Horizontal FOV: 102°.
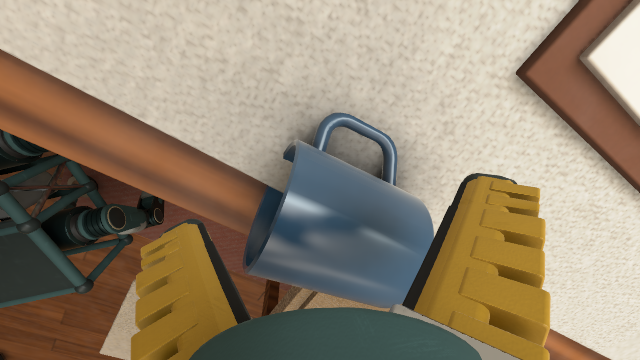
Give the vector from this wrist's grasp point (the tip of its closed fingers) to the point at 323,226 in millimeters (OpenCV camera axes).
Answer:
(-3, 3, 18)

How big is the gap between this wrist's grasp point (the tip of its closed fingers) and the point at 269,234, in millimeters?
32

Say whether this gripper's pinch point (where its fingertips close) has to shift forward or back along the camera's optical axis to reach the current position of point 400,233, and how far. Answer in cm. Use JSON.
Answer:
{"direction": "forward", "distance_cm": 3.4}

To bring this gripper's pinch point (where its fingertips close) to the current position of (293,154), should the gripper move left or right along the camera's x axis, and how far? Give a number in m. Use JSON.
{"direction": "left", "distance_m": 0.024}

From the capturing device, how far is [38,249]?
1.864ft

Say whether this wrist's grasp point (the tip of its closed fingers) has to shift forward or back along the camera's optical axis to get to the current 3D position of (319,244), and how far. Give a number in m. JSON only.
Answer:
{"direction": "forward", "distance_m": 0.018}

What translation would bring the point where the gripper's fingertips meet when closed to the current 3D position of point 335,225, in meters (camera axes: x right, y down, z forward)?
(0.003, 0.003, 0.020)

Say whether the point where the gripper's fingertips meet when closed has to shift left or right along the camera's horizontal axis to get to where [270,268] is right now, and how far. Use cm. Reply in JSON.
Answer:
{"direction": "left", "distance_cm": 3.1}

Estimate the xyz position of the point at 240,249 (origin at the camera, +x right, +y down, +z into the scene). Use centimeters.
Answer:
(-37.0, 32.3, 120.8)

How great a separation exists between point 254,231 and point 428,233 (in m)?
0.123

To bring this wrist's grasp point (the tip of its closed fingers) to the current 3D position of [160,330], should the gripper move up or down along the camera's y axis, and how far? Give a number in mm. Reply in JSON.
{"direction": "down", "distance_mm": 17}

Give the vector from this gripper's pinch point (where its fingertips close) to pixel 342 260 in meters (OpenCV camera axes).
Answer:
(0.007, 0.022, 0.024)

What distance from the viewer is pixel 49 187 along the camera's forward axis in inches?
23.51

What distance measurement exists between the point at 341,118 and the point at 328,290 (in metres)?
0.112

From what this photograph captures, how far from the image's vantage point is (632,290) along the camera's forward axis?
0.300m

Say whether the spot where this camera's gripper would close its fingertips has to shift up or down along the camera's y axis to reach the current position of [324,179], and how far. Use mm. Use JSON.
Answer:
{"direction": "up", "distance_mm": 21}

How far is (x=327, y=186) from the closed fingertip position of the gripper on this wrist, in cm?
2.9

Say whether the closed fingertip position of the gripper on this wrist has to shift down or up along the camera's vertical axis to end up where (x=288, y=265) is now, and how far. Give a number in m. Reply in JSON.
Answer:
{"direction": "down", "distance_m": 0.024}

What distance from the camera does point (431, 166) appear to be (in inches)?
8.18
